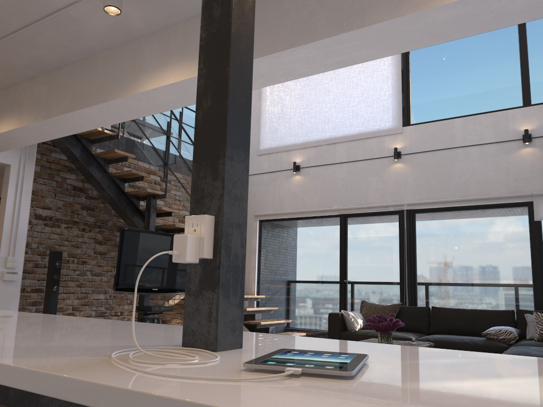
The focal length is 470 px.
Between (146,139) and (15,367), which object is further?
(146,139)

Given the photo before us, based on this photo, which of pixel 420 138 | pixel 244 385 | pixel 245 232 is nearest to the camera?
pixel 244 385

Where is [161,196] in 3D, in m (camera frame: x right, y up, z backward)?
(-1.40, 0.18, -5.99)

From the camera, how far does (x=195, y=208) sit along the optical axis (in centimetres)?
110

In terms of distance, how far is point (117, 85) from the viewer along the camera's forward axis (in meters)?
3.55

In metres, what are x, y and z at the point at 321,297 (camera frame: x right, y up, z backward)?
(0.79, -1.36, -7.40)

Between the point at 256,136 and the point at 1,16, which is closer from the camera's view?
the point at 1,16

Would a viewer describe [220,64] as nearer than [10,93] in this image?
Yes

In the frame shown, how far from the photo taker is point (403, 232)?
682cm

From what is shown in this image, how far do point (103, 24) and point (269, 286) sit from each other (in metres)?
5.42

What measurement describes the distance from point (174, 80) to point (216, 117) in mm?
2278

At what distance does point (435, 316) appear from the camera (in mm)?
5892

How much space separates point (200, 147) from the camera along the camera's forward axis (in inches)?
44.1

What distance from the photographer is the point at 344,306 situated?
282 inches

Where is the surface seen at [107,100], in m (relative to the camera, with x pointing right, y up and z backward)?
(-1.25, 0.84, -3.59)

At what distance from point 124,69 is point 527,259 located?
17.2 feet

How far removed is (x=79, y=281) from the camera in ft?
19.6

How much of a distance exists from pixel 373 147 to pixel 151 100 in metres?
4.46

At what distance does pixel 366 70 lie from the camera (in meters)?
7.51

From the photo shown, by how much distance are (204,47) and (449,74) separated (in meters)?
6.51

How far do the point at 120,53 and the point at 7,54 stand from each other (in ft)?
3.35

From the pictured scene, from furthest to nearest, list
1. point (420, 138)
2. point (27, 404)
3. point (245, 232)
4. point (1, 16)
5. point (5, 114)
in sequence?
point (420, 138) → point (5, 114) → point (1, 16) → point (245, 232) → point (27, 404)

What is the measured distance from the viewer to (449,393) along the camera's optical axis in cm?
65
